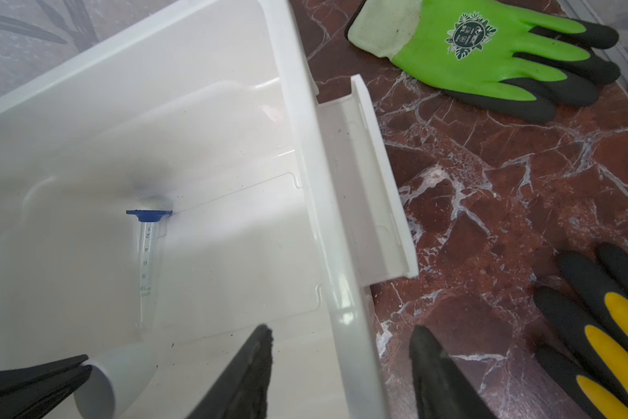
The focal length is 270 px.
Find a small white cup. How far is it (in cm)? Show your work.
Location: (124, 366)
Opposite edges: (93, 357), (133, 401)
Apparent span = √((133 - 93)² + (401 - 357)²) = 59 px
Physical span ≈ 4.2 cm
Distance from the camera = focal length · physical span / apparent span = 270 · 4.2 / 59 = 19.2 cm
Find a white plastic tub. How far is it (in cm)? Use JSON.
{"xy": [178, 119], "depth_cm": 22.9}
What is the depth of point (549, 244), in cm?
23.4
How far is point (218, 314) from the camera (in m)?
0.30
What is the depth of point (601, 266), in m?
0.22
